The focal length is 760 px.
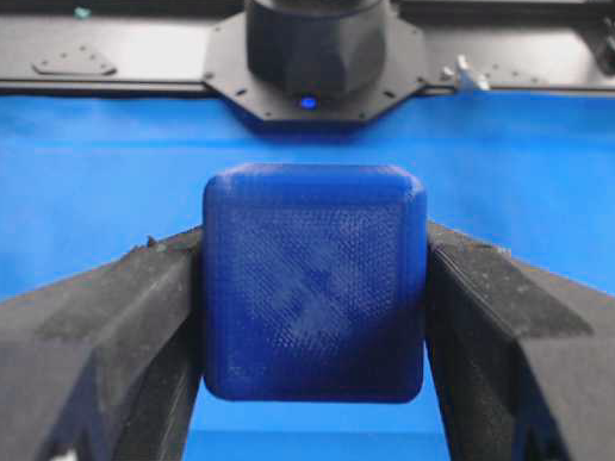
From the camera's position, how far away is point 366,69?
63.8 cm

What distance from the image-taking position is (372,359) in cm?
13.3

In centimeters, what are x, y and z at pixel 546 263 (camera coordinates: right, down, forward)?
(17.1, 2.4, 54.2)

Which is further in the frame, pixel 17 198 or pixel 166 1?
pixel 166 1

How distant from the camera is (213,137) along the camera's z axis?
24.73 inches

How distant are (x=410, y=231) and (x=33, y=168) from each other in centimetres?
53.0

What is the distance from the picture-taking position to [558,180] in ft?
1.973

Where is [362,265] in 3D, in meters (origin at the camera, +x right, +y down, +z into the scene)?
(0.010, 0.006, 0.133)

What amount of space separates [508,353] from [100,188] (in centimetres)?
52.9

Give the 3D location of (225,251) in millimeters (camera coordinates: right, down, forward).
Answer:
(-14, 4, 133)

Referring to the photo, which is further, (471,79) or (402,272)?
(471,79)

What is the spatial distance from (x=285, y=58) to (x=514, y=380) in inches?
21.61

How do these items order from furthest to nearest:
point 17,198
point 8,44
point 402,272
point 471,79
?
point 8,44
point 471,79
point 17,198
point 402,272

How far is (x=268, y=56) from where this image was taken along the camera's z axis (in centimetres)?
63.0

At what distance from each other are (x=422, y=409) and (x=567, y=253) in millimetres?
173

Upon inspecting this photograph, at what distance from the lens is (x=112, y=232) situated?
55.9cm

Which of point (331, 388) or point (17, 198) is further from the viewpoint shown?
point (17, 198)

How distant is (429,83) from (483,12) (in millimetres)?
172

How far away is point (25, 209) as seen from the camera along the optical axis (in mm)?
574

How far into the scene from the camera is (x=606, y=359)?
8.9 centimetres

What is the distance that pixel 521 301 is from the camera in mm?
107

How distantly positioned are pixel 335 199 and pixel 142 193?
474 millimetres

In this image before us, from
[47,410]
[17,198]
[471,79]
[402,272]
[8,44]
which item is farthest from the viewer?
[8,44]
